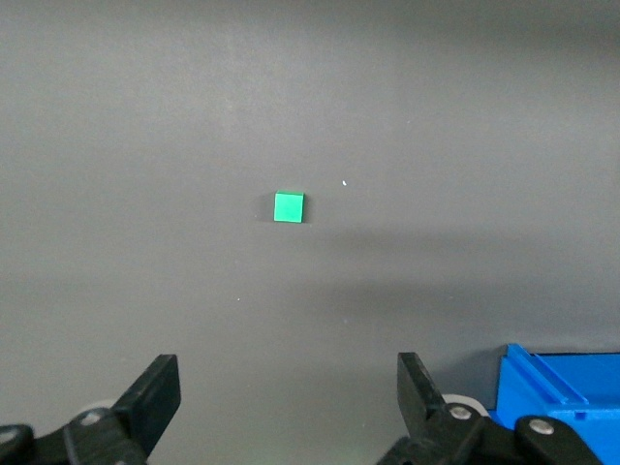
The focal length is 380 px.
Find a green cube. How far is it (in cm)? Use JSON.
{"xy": [289, 207], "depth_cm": 49.0}
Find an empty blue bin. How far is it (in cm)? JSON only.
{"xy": [557, 383], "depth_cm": 47.5}
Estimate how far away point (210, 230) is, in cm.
51.8
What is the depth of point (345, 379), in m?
0.568
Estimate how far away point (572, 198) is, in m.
0.512
